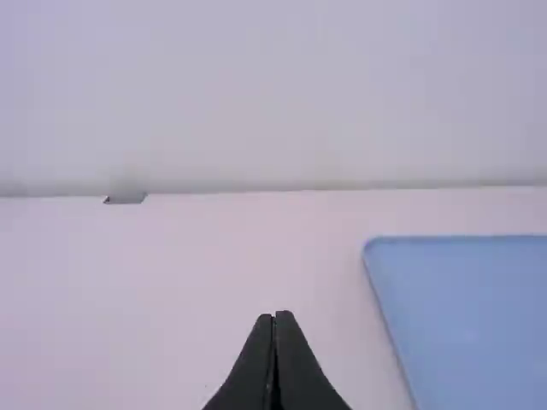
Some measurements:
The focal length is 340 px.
> Is the point at <216, 38> or is the point at <379, 370> the farther one from the camera?
point at <216, 38>
> Where along the depth axis is the point at <289, 332>, counting from the camera in centimetres? Round it. Digits only.
8
> Is the point at <332, 320> at less than 73 centimeters from the camera?
Yep
